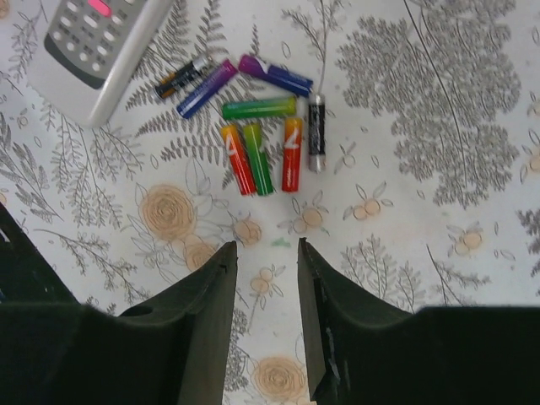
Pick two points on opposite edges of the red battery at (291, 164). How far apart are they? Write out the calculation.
Actual size ≈ 4.2 cm
Endpoints: (290, 192), (294, 118)
Size in the image = √((294 - 290)² + (192 - 118)²) = 74 px
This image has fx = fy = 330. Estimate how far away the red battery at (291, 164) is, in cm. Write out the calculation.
Depth = focal length · actual size / size in the image = 330 · 4.2 / 74 = 18.7 cm
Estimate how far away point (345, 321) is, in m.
0.061
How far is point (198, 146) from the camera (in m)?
0.211
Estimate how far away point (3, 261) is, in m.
0.270
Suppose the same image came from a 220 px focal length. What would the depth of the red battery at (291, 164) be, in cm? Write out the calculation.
Depth = focal length · actual size / size in the image = 220 · 4.2 / 74 = 12.5 cm
